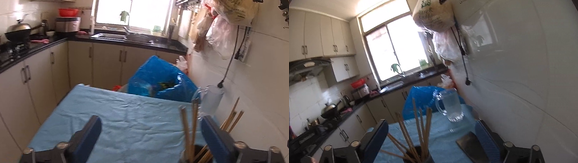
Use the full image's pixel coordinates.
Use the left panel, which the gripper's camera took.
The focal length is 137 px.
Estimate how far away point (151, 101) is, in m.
0.635
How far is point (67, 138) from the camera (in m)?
0.340
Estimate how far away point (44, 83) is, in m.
1.051
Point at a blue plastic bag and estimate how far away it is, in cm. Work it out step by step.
Location: (159, 82)
Edges: (134, 73), (193, 83)
Apparent size = √((193 - 134)² + (83 - 73)²) = 60 px
Real size ≈ 39.7 cm
Depth = focal length × real size / apparent size = 137 × 39.7 / 60 = 90.6 cm
